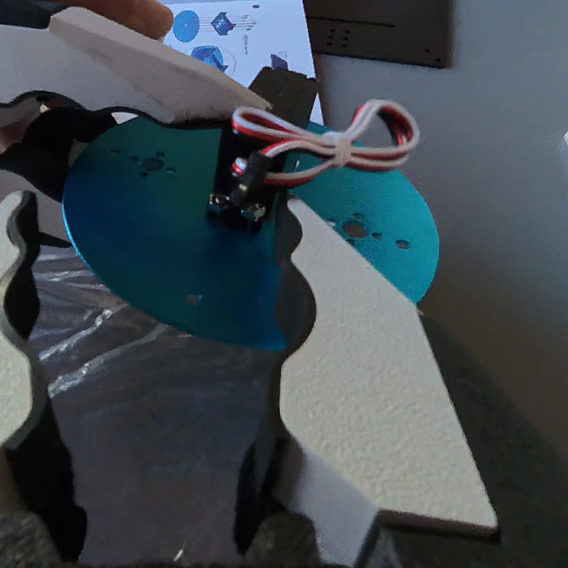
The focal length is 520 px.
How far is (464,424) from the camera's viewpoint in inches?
3.19

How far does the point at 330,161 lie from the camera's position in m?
0.137

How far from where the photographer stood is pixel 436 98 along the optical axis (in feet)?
1.079

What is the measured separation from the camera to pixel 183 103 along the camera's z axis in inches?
5.24

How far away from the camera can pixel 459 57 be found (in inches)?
13.92

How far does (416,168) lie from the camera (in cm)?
29.6

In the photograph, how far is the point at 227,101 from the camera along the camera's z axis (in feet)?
0.445

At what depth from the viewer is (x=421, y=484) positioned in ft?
0.236

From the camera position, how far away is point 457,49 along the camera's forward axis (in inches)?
14.06
